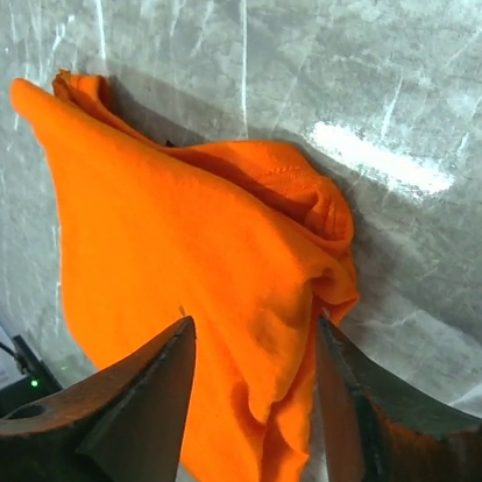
Identify whether the shirt at (181, 252) is left or right of the gripper in the image. Tell me briefly.
From what I can see, left.
Determine if the end effector, advanced 0.07 m along its pointing direction, would still be short of the shirt at (181, 252).
Nope.
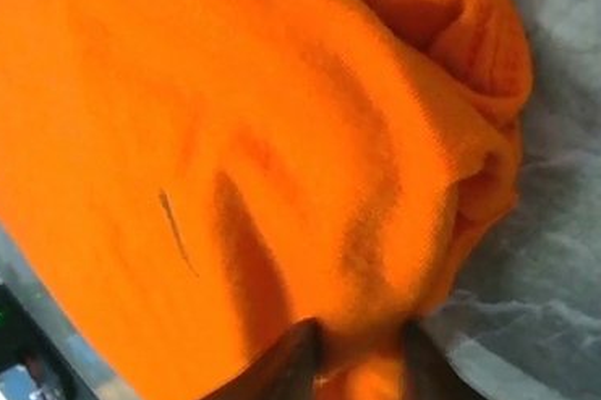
Identify whether the orange cloth at (238, 146) is left or right of the gripper in the image. Tell me briefly.
From what I can see, left.
Determine if the end effector, advanced 0.01 m along its pointing direction, would still be short of the orange cloth at (238, 146).
Yep.
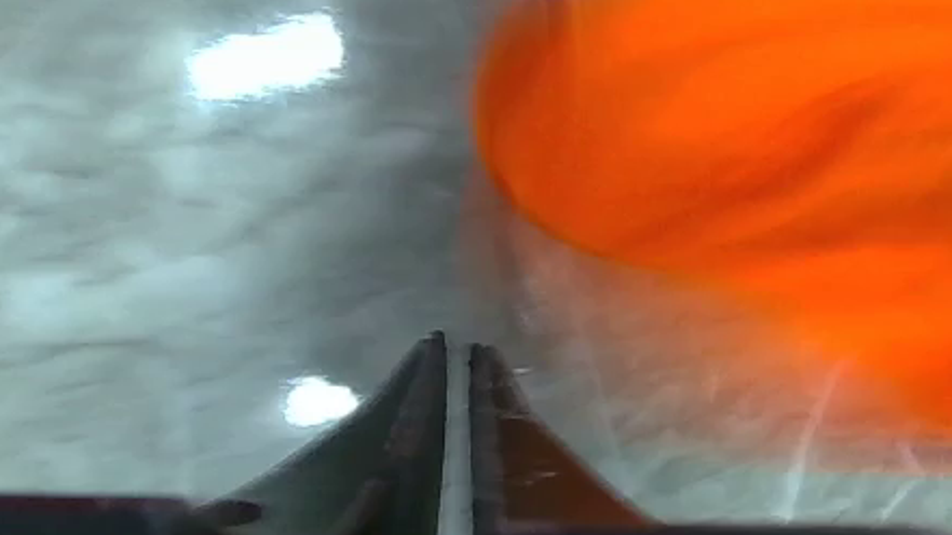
Identify whether the blurred orange t-shirt at (819, 171) is left or right of the gripper in the image. Tell me briefly.
From what I can see, right.
Determine if the end effector, advanced 0.08 m along its pointing direction, would still be short of the blurred orange t-shirt at (819, 171).
Nope.
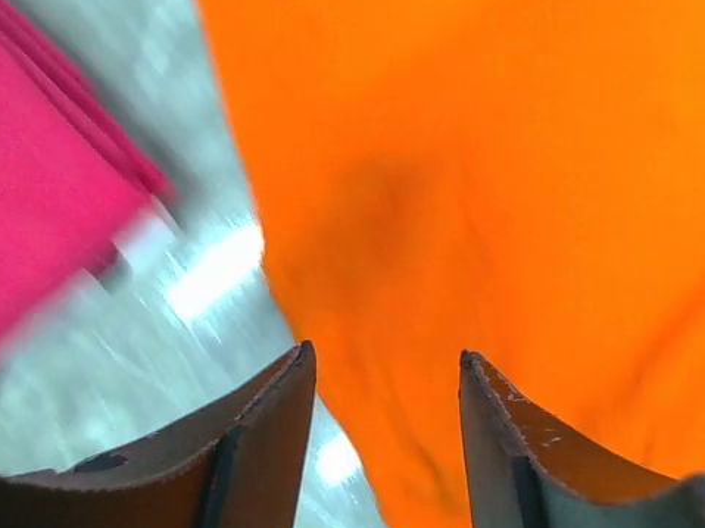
Identify whether the folded crimson-pink shirt at (13, 187) is left or right of the gripper in the image. Tell me briefly.
From what I can see, left.
Determine if the end effector, advanced 0.1 m along its pointing direction, would still be short of the folded crimson-pink shirt at (13, 187).
Nope.
